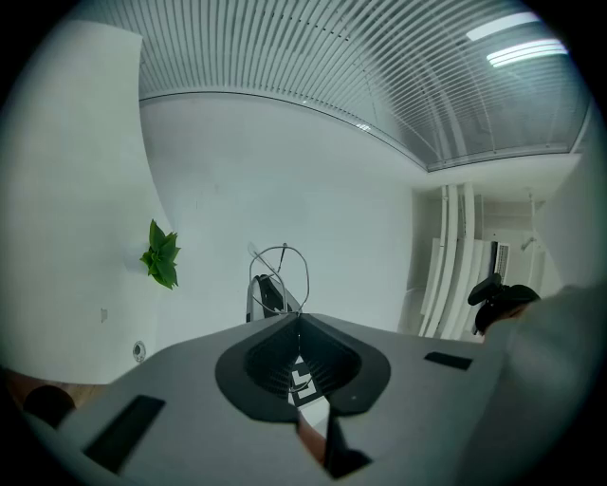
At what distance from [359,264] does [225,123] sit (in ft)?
3.244

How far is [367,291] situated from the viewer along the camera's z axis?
2.933 ft

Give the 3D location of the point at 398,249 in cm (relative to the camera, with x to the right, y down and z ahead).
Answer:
(73.2, 5.8, 99.3)

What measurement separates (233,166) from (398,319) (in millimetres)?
1713

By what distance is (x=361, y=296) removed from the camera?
34.43 inches

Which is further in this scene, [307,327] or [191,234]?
[191,234]

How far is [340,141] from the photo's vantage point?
1.954ft

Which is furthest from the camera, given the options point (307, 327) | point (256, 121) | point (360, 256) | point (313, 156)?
point (360, 256)

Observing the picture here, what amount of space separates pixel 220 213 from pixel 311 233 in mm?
417

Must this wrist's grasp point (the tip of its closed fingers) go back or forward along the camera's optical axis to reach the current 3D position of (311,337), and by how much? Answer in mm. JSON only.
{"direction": "back", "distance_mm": 26}

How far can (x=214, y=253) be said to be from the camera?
541 mm

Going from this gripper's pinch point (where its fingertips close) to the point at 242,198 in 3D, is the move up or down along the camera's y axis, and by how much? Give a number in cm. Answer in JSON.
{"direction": "up", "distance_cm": 23.2}

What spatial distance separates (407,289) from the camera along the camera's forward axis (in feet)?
3.673

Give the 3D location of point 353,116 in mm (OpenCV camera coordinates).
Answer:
(214, -550, 490)

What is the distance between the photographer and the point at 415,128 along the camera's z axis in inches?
18.65

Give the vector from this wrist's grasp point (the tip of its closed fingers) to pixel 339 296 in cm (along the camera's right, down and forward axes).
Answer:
(19.6, 27.0, 68.9)

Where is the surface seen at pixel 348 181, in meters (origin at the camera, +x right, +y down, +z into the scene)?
(0.245, -0.332, 0.740)

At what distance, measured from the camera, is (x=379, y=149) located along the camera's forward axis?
25.39 inches

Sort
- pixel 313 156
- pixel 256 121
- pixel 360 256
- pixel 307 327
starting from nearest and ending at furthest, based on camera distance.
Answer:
pixel 307 327
pixel 256 121
pixel 313 156
pixel 360 256

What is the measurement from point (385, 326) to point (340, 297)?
0.692 m

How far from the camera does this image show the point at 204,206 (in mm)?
504

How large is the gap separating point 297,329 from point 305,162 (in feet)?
2.277

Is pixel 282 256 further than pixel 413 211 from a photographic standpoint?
No

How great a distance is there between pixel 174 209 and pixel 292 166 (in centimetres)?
53.9

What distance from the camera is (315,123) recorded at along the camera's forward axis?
508 millimetres

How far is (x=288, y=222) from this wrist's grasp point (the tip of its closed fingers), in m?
0.559
